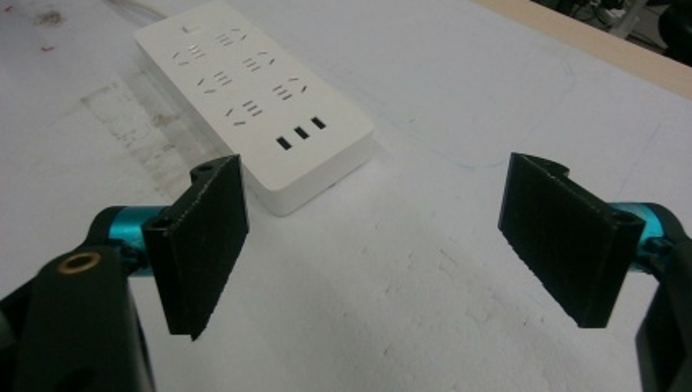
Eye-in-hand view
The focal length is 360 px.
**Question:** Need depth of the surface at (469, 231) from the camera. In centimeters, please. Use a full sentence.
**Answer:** The depth of the surface at (469, 231) is 22.8 cm.

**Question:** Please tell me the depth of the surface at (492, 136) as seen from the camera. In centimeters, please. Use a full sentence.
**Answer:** From the lens, the surface at (492, 136) is about 27.4 cm away.

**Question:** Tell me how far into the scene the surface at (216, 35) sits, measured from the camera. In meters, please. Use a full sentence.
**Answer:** From the viewpoint of this photo, the surface at (216, 35) is 0.294 m away.

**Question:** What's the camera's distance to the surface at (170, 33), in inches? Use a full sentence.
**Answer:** The estimated depth of the surface at (170, 33) from the camera is 11.6 in.

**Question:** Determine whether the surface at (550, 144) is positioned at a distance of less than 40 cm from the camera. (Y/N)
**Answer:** Y

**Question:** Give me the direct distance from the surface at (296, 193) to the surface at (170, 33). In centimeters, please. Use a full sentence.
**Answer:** As the crow flies, the surface at (296, 193) to the surface at (170, 33) is 19.3 cm.

